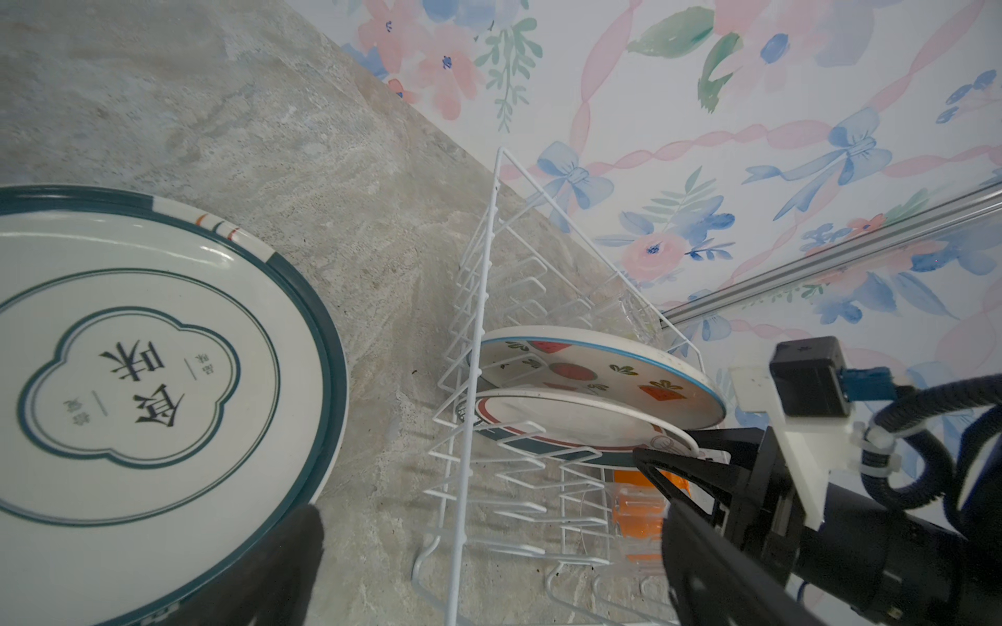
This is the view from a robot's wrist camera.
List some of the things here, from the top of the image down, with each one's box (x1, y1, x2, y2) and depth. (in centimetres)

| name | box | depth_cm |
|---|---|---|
| white plate green rim | [0, 185, 349, 626] | 21.6 |
| colorful patterned plate | [0, 186, 348, 626] | 18.3 |
| white plate green rim | [475, 388, 699, 469] | 31.3 |

